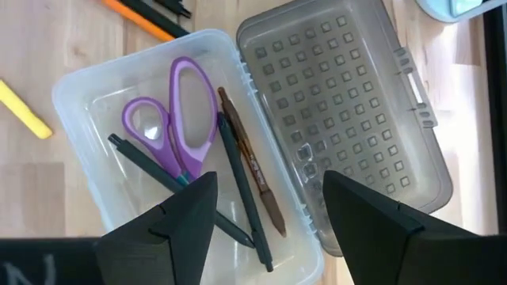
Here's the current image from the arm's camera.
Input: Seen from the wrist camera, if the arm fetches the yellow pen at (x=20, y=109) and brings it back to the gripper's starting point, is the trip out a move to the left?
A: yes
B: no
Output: A: yes
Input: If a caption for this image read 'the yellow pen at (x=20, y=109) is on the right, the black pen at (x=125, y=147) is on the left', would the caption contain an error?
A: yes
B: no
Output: A: yes
